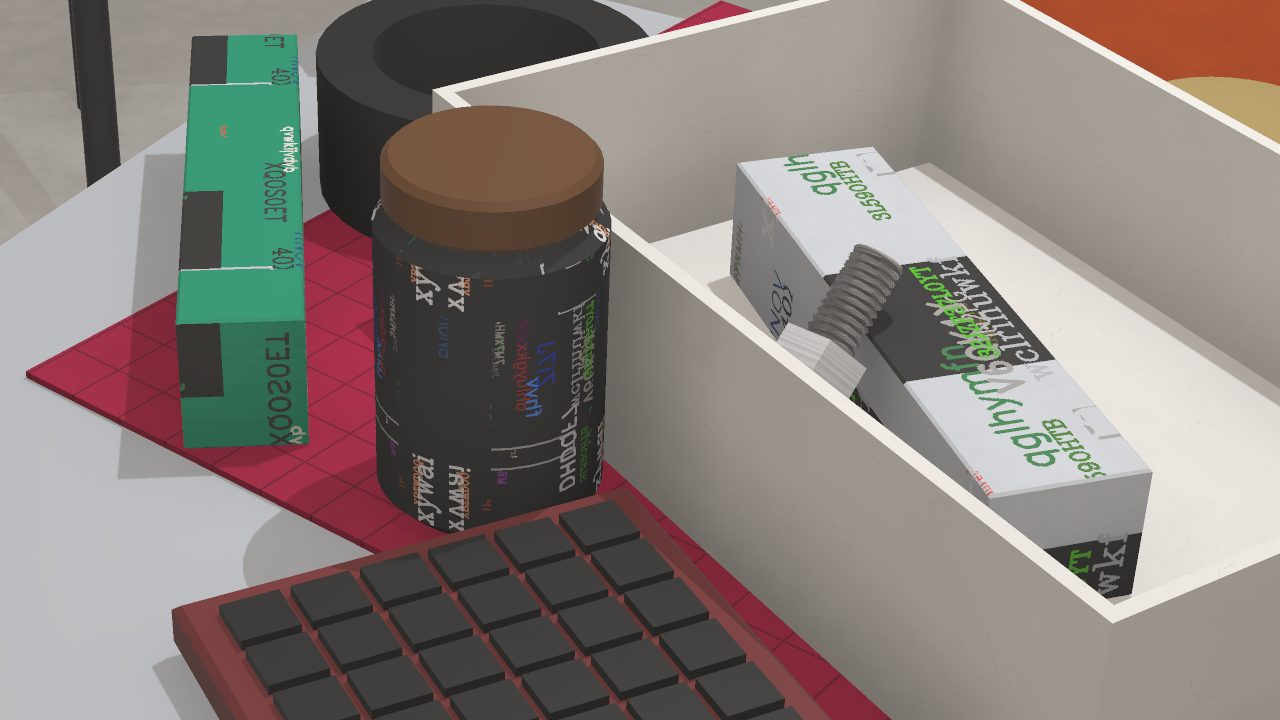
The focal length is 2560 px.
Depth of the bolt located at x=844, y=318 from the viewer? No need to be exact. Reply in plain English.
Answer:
Seen from the camera, the bolt located at x=844, y=318 lies at a depth of 71 centimeters.
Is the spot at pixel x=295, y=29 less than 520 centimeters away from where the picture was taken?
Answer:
Yes
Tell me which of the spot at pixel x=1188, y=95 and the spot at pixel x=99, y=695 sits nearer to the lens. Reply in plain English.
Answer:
Out of the spot at pixel x=1188, y=95 and the spot at pixel x=99, y=695, closest to the camera is the spot at pixel x=99, y=695.
